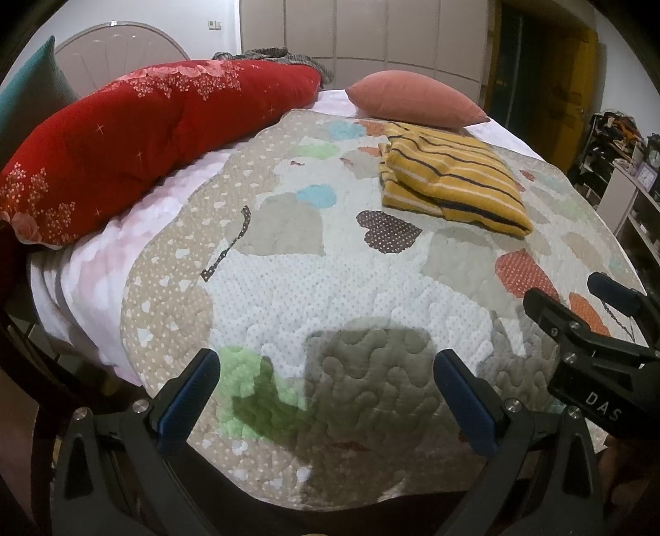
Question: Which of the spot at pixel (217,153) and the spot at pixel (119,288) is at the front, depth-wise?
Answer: The spot at pixel (119,288).

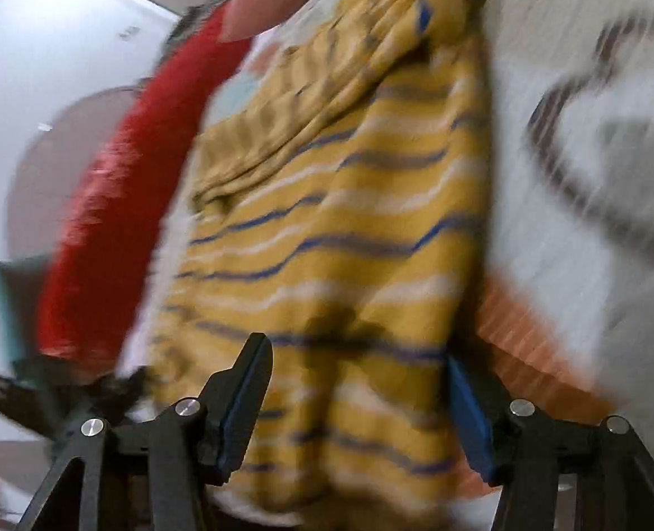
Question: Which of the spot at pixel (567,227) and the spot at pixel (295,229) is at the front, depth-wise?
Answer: The spot at pixel (567,227).

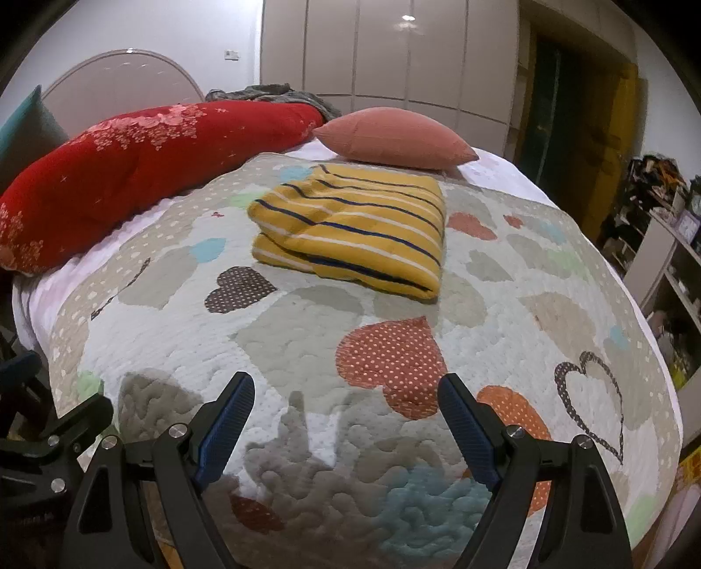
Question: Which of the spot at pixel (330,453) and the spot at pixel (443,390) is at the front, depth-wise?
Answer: The spot at pixel (443,390).

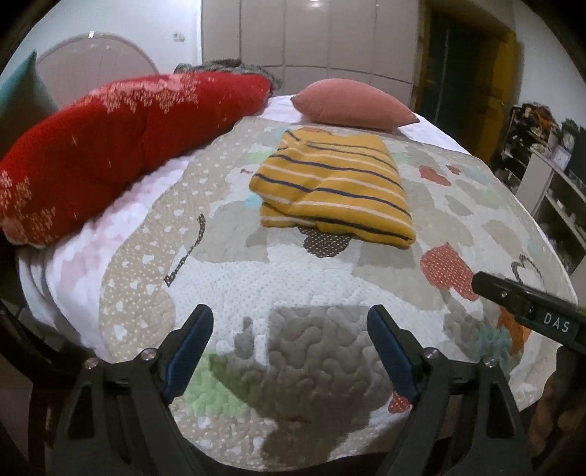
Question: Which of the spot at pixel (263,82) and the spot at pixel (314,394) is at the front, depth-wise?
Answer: The spot at pixel (314,394).

